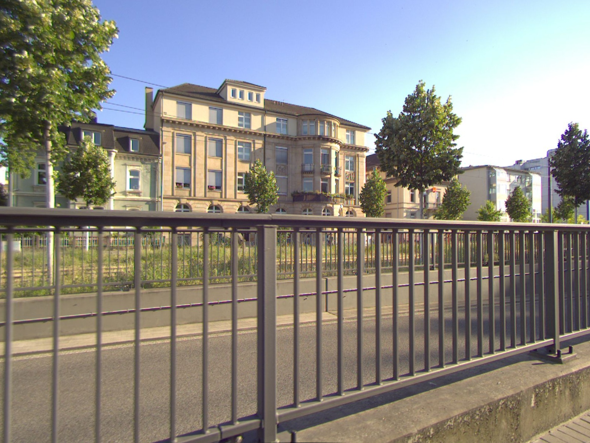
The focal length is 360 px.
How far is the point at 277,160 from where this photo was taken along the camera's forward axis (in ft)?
152

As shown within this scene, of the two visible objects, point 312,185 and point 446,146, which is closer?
point 446,146

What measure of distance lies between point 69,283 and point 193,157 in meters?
37.5

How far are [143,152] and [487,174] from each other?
2302 inches

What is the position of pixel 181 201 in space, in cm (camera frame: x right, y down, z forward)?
(-1266, -211, 4110)

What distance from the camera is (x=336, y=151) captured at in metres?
49.8

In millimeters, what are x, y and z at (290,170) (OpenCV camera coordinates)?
(-502, -6428, 47163)

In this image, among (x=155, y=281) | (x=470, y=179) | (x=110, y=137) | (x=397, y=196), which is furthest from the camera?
(x=470, y=179)

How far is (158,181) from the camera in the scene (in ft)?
130

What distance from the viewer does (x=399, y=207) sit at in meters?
56.4

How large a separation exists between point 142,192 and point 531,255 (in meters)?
40.6

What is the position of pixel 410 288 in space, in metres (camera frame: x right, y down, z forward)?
(2.94, 1.63, 9.09)

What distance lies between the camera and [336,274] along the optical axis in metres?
8.16

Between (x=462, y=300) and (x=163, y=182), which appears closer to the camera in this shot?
(x=462, y=300)

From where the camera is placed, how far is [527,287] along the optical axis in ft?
8.86

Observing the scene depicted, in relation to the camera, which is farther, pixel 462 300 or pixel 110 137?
pixel 110 137

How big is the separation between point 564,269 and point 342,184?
159ft

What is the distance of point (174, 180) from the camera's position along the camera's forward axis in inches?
1713

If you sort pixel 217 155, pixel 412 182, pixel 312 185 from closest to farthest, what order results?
pixel 412 182 < pixel 217 155 < pixel 312 185

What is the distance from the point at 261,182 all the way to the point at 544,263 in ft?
71.7

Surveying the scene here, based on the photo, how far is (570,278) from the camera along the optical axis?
298 centimetres

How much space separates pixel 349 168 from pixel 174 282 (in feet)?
152

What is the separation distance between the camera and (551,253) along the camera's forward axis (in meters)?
2.87
